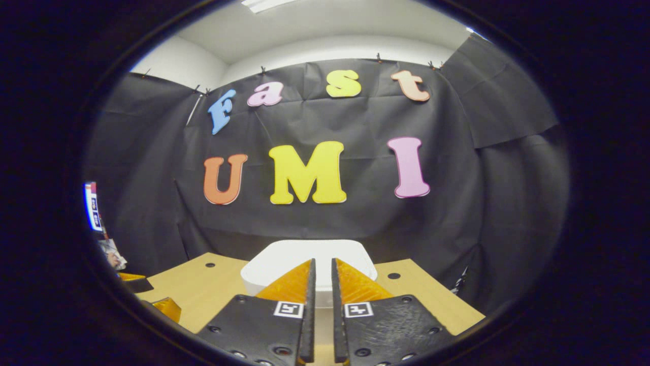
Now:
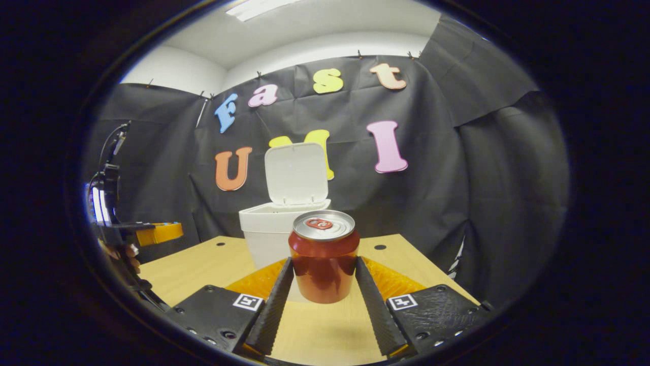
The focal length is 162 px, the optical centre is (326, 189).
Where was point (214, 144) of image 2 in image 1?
[204, 146]
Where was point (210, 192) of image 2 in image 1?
[197, 203]
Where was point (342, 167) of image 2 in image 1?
[356, 188]
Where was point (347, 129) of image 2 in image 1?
[364, 143]
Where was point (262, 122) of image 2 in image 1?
[262, 126]
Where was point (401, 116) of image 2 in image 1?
[424, 132]
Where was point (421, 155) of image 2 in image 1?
[441, 177]
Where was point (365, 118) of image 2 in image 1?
[385, 132]
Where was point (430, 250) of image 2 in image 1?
[439, 273]
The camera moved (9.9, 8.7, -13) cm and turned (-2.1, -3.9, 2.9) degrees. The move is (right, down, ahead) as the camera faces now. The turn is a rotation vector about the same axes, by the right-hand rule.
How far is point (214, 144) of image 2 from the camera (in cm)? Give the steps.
Match in image 1: (204, 146)
Lens distortion: too large to triangulate
Estimated depth ≈ 96.5 cm
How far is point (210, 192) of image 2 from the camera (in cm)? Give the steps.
Match in image 1: (197, 203)
Lens distortion: too large to triangulate
Estimated depth ≈ 93.7 cm
